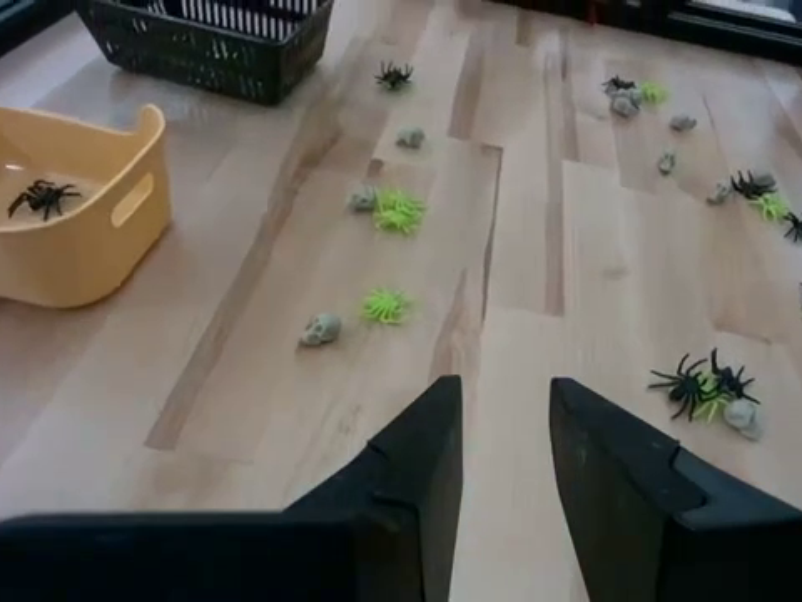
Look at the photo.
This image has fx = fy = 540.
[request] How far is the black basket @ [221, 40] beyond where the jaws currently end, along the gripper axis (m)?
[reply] approximately 0.285 m
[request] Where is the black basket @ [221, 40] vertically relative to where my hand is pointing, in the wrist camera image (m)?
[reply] up by 0.098 m
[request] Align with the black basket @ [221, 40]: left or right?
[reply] left
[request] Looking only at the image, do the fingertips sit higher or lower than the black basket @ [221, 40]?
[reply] lower
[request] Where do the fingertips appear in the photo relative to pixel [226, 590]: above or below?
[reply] above
